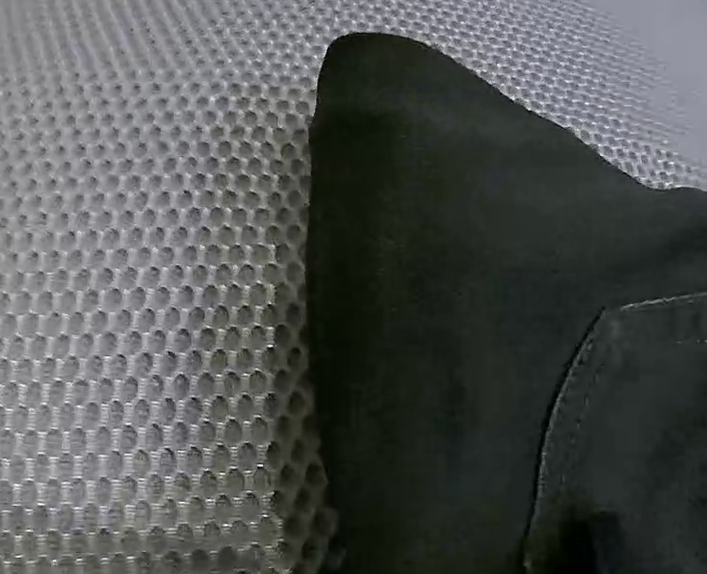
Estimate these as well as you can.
Question: the spot at pixel (449, 277) vs the spot at pixel (301, 28), which is further away
Use a full sentence.
Answer: For the spot at pixel (449, 277) versus the spot at pixel (301, 28), the deeper object is the spot at pixel (301, 28).

Question: Checking: how far is the spot at pixel (449, 277) from the spot at pixel (206, 31)? Use a full sentence.
Answer: The vector from the spot at pixel (449, 277) to the spot at pixel (206, 31) has a length of 130 mm.

Question: Along the camera's optical axis, how much farther is the spot at pixel (498, 81) than the spot at pixel (96, 320)? Use a full sentence.
Answer: Taking the spot at pixel (96, 320) as the reference, the spot at pixel (498, 81) is farther away by 69 mm.

